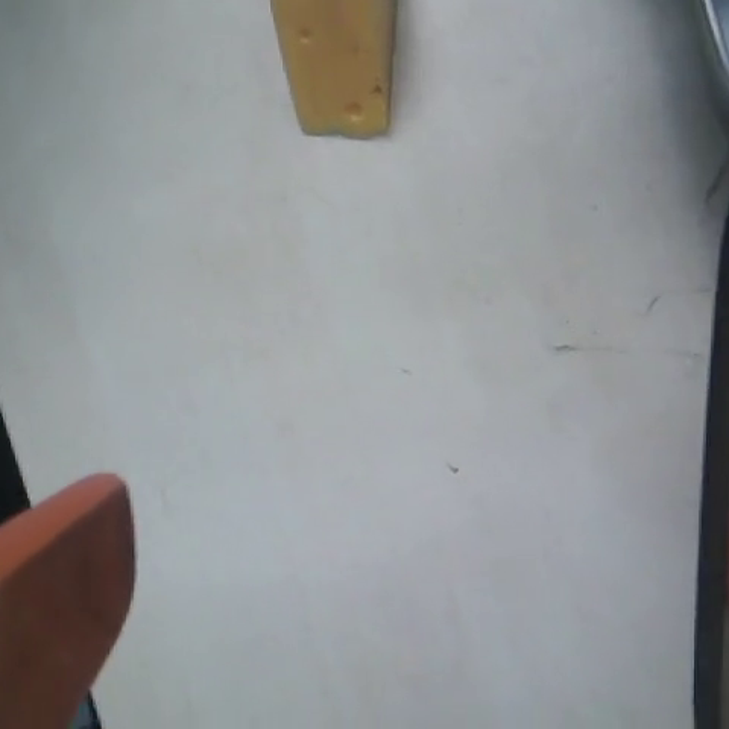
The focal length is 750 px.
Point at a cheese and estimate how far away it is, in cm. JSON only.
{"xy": [336, 63], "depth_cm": 25.0}
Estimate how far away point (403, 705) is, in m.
0.276
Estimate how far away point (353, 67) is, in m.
0.250
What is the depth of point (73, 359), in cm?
28.9
